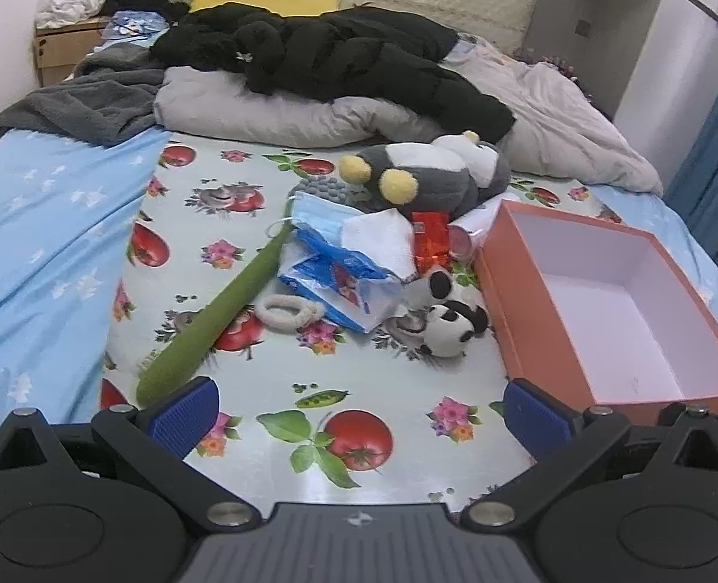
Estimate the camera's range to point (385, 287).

52.0cm

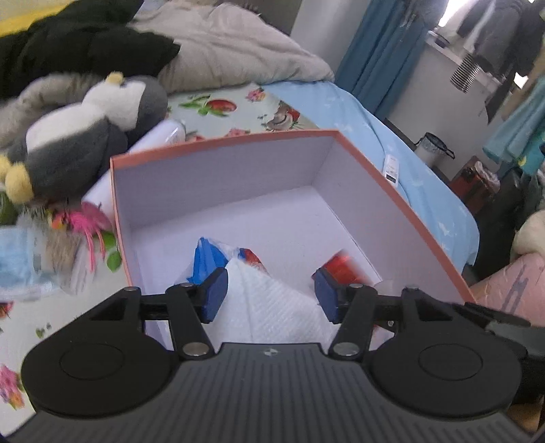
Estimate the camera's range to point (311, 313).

20.1cm

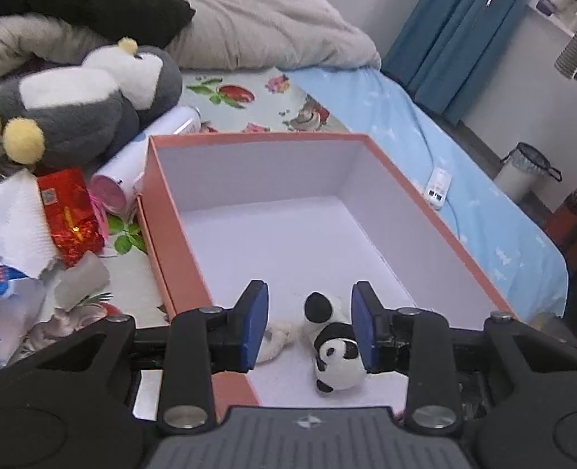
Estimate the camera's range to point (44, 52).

54.3cm

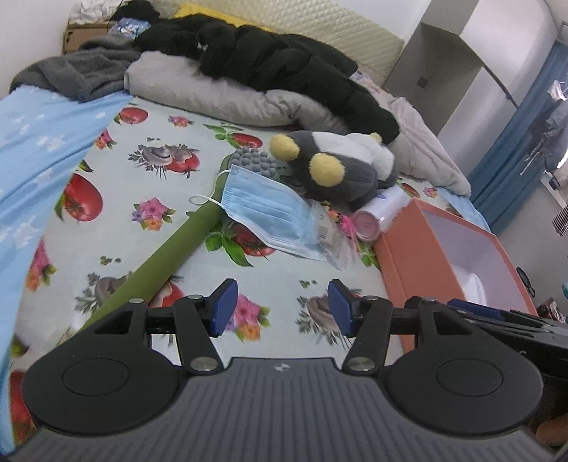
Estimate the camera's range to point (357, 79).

103.7cm

